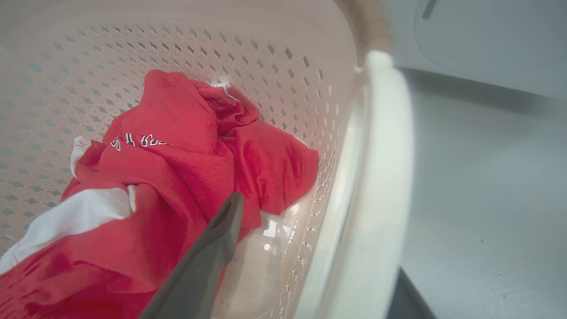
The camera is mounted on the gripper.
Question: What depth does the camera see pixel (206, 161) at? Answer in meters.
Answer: Roughly 0.141 m.

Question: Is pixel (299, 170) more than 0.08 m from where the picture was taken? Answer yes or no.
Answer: yes

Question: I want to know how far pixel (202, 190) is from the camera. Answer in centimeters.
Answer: I'd estimate 13.9 cm.

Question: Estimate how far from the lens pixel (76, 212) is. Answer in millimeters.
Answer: That's 97 mm.

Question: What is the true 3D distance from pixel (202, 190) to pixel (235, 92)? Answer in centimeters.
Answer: Around 7.5 cm.

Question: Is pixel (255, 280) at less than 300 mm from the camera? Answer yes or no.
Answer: yes

